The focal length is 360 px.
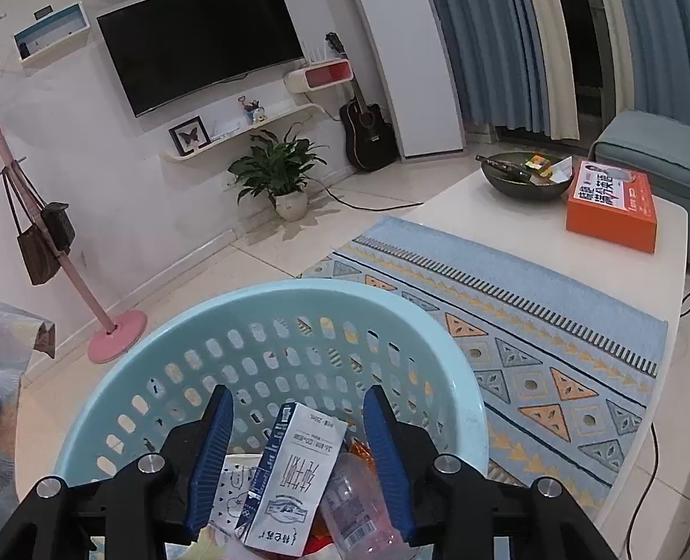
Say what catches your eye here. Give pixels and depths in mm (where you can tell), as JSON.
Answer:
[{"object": "clear plastic bottle", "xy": [358, 519]}, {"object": "sofa", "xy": [676, 166]}, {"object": "light-blue perforated basket", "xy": [277, 306], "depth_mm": 278}, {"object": "orange box", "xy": [614, 206]}, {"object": "white low table", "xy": [502, 212], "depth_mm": 790}, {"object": "blue-and-white milk carton", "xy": [295, 484], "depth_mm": 261}]

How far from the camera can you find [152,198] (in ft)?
5.396

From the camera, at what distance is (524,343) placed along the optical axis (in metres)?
0.477

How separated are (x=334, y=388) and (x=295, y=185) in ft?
5.853

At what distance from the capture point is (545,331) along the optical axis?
1.583 feet

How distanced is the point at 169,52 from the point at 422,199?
1575 mm

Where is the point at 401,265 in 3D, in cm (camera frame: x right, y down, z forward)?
(11.4, -3.0, 71.0)

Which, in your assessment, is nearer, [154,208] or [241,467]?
[241,467]

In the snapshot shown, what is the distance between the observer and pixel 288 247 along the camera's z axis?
1792 millimetres

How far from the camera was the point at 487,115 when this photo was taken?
2.319 m

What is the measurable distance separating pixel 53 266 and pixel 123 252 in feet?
1.524

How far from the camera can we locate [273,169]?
6.020 ft

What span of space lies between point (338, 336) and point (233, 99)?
1.958 m

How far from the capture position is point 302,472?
0.267 metres

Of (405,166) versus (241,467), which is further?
(405,166)

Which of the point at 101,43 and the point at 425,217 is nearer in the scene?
the point at 425,217

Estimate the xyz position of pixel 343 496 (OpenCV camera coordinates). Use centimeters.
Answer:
(0.3, 18.5, 26.6)

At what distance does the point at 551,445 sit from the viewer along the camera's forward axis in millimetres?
344
